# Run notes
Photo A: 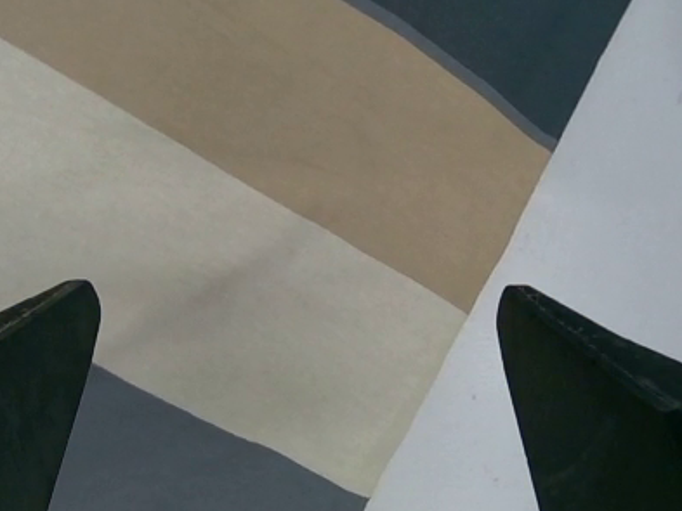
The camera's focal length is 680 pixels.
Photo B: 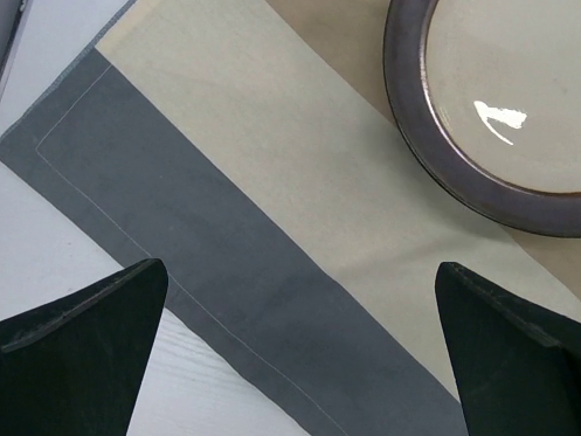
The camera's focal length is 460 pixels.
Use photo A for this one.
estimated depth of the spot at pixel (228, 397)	0.343 meters
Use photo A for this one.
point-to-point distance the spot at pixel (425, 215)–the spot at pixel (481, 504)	0.177 meters
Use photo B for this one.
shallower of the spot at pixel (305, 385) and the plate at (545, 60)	the plate at (545, 60)
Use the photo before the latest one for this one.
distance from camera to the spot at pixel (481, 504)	0.406 meters
